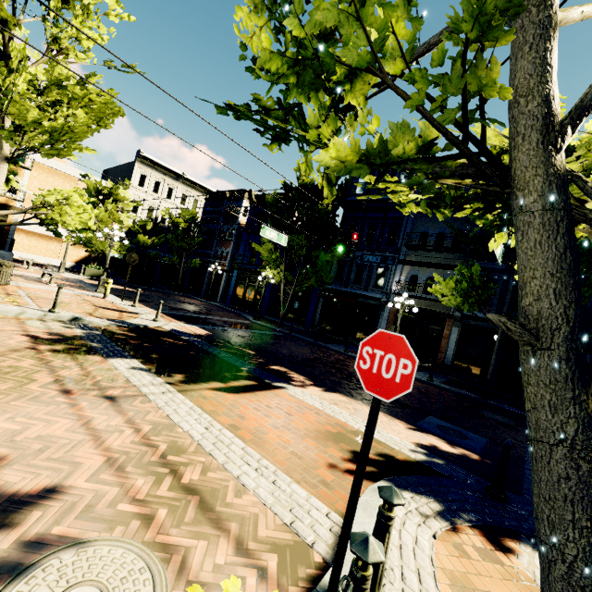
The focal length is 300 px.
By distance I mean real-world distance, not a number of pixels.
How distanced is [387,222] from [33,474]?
21.1 meters

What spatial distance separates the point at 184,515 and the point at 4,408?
9.62ft

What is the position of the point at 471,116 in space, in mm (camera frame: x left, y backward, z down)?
(-884, -1492, -907)

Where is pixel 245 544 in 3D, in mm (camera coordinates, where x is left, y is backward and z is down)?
(450, -2645, 2219)

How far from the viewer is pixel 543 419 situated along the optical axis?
125 centimetres

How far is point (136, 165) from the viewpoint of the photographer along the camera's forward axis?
31.8 metres

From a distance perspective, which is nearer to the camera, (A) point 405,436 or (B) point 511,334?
(B) point 511,334

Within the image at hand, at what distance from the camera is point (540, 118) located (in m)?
1.38

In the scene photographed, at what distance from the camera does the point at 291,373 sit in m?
9.11

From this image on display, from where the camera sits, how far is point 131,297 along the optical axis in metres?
18.2

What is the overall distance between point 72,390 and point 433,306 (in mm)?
17528

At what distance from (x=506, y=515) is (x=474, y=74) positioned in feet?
17.2

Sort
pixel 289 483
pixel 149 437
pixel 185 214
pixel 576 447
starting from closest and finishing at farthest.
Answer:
pixel 576 447
pixel 289 483
pixel 149 437
pixel 185 214

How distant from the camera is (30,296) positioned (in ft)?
34.6

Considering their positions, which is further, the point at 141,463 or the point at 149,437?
the point at 149,437

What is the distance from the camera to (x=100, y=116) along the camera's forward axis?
9016mm

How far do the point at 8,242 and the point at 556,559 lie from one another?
3238cm

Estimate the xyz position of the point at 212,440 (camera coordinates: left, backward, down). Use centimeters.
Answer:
(119, -419, 205)

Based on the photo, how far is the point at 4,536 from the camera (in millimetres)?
2215

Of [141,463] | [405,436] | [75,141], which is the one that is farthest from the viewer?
[75,141]

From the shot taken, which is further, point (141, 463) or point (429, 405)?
point (429, 405)

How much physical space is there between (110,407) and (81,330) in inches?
193

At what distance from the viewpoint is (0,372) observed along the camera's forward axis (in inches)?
186
